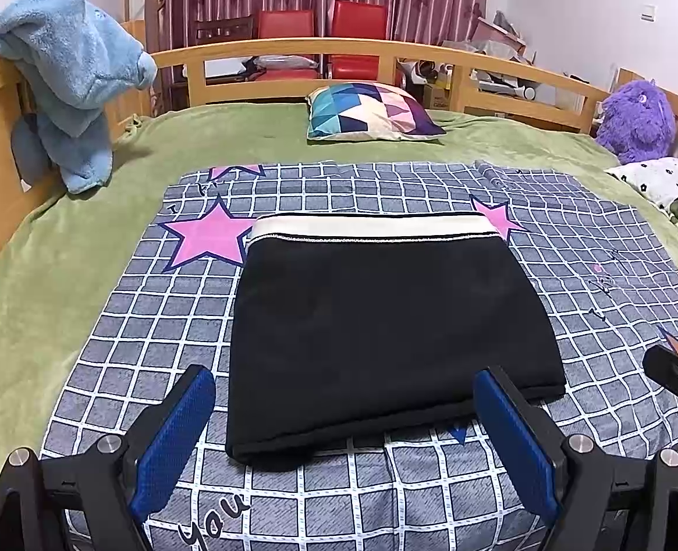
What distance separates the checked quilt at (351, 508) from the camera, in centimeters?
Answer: 23.7 centimeters
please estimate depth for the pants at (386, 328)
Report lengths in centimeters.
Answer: 33.7 centimeters
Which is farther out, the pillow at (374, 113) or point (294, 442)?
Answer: the pillow at (374, 113)
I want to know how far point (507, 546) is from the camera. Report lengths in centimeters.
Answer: 21.3 centimeters
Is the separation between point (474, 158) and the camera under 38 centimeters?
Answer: nope
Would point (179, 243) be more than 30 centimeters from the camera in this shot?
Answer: yep
